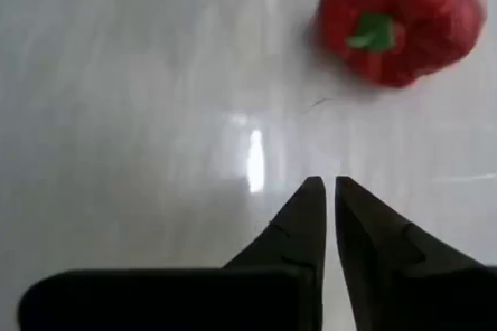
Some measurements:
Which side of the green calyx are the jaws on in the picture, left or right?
Left
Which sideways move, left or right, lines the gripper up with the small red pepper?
Right
